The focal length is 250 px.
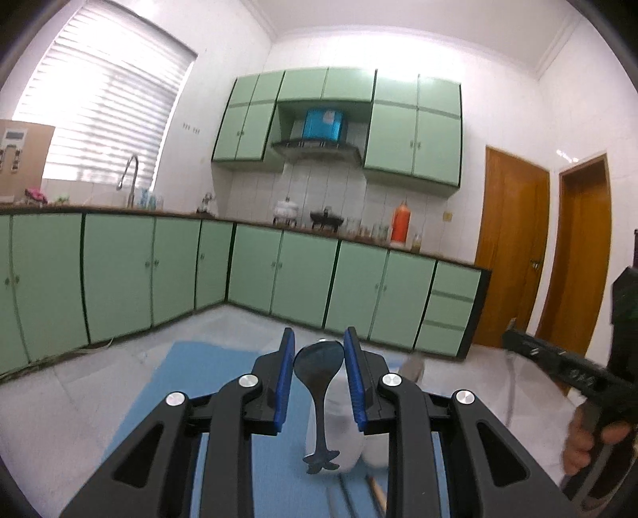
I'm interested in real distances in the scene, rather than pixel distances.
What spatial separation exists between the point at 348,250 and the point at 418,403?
1732 millimetres

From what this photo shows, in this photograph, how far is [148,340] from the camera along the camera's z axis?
3.955 feet

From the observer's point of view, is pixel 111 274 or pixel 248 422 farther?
pixel 111 274

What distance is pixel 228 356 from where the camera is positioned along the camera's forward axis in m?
0.46

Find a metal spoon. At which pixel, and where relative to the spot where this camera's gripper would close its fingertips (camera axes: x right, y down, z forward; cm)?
(319,383), offset (0.1, 1.9, -2.2)

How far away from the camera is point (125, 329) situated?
1082mm

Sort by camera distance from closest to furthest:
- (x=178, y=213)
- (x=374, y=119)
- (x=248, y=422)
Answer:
(x=248, y=422) < (x=178, y=213) < (x=374, y=119)

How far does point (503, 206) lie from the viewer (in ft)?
6.01

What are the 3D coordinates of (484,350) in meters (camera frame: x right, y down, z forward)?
(1.652, 0.790, 1.935)

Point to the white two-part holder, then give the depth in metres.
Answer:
(347, 442), 0.217 metres

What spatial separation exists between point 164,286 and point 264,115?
1751 millimetres

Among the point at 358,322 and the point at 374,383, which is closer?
the point at 374,383

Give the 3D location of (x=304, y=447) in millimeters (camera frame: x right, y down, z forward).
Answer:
(-20, 239, 268)

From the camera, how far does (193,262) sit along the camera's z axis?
1.62 meters

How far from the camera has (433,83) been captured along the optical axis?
1.48m

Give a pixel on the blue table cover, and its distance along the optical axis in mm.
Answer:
(159, 434), 52 mm

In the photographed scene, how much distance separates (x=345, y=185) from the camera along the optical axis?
2252 mm

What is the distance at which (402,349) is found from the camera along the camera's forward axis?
1749 mm

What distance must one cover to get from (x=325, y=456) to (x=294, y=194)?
8.137ft

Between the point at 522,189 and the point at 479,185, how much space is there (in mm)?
543
